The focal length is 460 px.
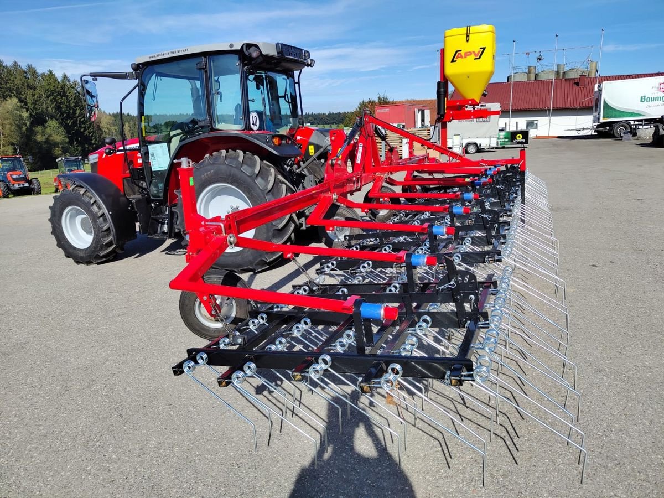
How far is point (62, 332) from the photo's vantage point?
11.0 ft

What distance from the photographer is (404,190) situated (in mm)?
6324

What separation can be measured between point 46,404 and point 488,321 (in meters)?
2.32

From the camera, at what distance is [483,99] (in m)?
35.6

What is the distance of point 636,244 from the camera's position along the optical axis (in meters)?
4.81

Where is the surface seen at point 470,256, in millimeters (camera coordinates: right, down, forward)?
(893, 48, 2971)

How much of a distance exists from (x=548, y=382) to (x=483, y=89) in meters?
5.00

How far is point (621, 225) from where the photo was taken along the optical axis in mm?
5695

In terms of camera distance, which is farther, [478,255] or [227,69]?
[227,69]

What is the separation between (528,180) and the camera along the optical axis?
6379mm

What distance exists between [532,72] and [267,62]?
39.2 metres

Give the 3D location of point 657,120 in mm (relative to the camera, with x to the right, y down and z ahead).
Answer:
(17417, -6893, 24594)

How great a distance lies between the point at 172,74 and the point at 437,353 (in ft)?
12.0

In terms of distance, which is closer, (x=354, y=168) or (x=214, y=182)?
(x=214, y=182)

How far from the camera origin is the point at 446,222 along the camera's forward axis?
3.76 meters

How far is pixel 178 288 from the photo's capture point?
218 centimetres

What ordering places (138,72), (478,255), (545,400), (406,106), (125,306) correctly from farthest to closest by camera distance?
(406,106) → (138,72) → (125,306) → (478,255) → (545,400)

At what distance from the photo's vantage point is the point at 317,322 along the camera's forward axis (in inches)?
99.3

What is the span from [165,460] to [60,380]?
1.12 metres

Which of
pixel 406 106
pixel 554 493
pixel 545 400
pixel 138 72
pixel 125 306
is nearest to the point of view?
pixel 554 493

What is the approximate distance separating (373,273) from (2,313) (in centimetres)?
311

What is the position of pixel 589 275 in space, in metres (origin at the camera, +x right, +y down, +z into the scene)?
(2.20, 0.23, 3.93)

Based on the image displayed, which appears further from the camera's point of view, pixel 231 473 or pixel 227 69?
pixel 227 69
